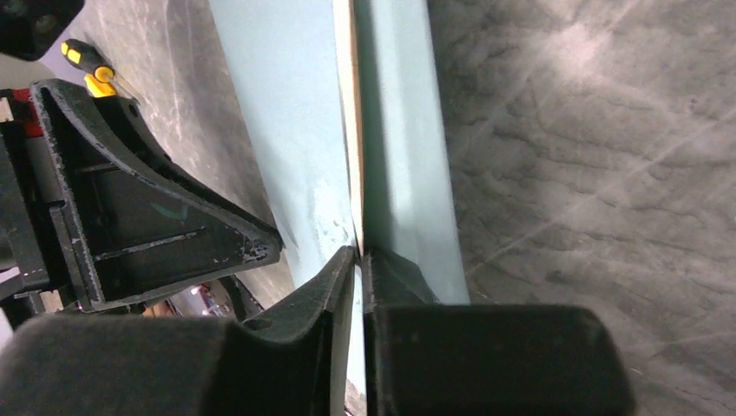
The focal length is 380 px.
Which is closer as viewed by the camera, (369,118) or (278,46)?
(369,118)

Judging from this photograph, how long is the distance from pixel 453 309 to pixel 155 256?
7.37 inches

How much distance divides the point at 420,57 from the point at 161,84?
0.245 meters

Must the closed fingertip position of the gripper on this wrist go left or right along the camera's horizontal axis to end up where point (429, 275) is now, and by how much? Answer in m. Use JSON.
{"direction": "right", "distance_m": 0.024}

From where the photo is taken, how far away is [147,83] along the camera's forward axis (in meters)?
0.294

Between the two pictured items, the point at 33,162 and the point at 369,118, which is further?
the point at 33,162

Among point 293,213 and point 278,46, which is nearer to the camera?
point 278,46

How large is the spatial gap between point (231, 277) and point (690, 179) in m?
0.353

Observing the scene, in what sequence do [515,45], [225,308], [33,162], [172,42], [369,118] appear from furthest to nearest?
[225,308] > [172,42] > [33,162] > [369,118] > [515,45]

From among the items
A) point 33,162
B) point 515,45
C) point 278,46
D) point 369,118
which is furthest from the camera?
point 33,162

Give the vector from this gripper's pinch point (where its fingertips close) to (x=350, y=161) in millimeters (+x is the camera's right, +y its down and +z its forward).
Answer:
(-3, -34, -20)

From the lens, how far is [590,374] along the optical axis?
3.0 centimetres

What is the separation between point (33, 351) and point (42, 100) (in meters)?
0.173

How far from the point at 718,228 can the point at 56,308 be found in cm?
21.8

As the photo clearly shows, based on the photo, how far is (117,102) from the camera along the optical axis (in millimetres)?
197

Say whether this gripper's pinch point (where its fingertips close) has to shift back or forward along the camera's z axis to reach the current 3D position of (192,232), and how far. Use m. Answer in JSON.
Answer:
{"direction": "forward", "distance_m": 0.036}

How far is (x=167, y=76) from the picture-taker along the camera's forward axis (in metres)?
0.252

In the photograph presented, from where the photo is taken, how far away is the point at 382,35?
0.100 meters

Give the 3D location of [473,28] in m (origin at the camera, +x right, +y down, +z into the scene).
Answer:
(0.022, -0.040, 0.083)

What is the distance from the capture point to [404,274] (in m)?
0.121

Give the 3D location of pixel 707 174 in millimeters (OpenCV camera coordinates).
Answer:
(58, -6, 65)

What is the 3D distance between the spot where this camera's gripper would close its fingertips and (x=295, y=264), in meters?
0.082

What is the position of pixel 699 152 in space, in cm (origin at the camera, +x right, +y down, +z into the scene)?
(5.6, -0.9, 6.4)

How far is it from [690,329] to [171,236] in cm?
19.5

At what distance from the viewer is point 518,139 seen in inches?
3.42

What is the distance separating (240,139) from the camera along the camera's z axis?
20.6cm

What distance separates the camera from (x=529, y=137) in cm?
8.5
